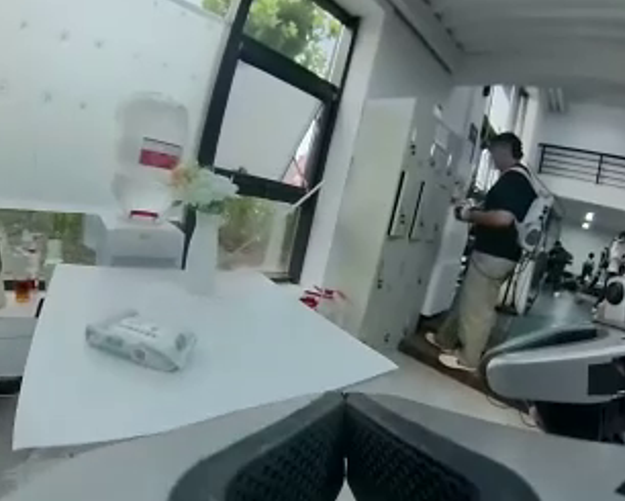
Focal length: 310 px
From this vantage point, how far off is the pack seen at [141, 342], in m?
Roughly 0.499 m
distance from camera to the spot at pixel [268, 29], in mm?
Roughly 1797 mm
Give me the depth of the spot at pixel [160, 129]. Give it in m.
Roughly 1.069 m
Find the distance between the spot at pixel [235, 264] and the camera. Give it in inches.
Roughly 90.3 in
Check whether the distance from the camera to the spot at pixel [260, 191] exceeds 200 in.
No
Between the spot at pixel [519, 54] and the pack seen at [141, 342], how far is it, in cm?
Roughly 346.9 cm
